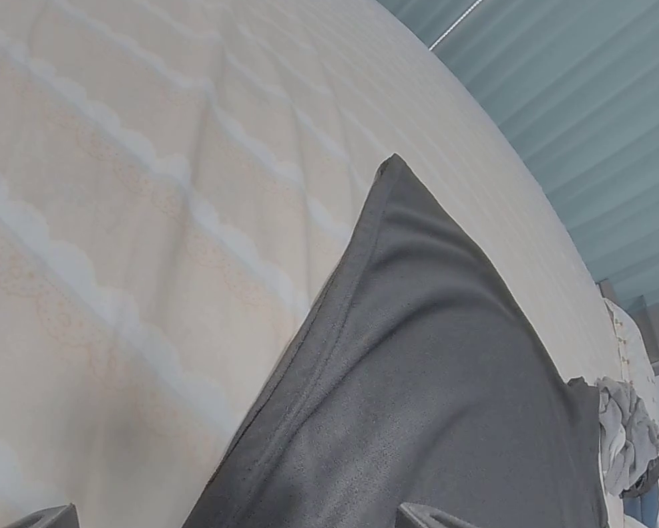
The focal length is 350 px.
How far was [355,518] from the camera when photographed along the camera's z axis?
0.147m

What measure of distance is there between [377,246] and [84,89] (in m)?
0.218

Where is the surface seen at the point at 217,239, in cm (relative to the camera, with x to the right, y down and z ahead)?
(-5.8, -1.4, 17.8)

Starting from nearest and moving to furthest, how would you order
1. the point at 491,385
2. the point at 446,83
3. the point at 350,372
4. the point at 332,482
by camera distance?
1. the point at 332,482
2. the point at 350,372
3. the point at 491,385
4. the point at 446,83

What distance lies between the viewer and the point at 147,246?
0.484 feet

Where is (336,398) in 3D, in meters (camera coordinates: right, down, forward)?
(0.005, 0.068, 0.172)

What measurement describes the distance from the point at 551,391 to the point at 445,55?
4.678ft

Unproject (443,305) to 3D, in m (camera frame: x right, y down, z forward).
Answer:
(0.093, 0.031, 0.287)

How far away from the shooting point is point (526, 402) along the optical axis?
1.104ft

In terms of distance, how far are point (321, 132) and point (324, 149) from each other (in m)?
0.023

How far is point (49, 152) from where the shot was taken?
0.136 meters

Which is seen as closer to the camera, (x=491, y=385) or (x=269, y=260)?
(x=269, y=260)

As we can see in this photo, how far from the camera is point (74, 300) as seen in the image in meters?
0.114

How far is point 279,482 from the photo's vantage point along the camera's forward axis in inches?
5.18

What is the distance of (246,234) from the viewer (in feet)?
0.634

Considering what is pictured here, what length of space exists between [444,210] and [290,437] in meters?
0.299

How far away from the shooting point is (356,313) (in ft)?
0.691

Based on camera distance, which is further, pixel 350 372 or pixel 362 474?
pixel 350 372

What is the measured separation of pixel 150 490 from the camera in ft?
0.328

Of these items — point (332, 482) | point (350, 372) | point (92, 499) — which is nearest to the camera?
point (92, 499)

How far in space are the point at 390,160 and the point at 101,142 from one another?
0.261m

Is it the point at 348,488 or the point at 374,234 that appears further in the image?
the point at 374,234

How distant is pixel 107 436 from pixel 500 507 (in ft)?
0.983
